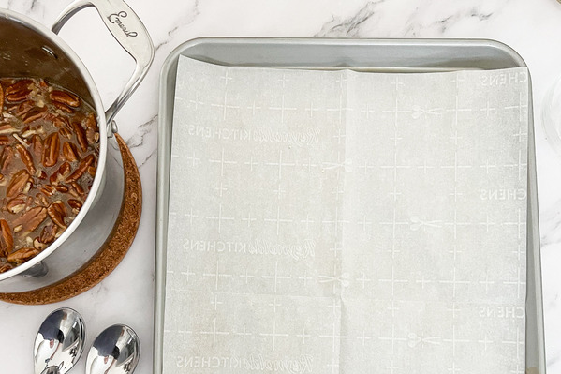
From the viewpoint of this photo, the cork trivet near (x=103, y=254) is 28 in away.
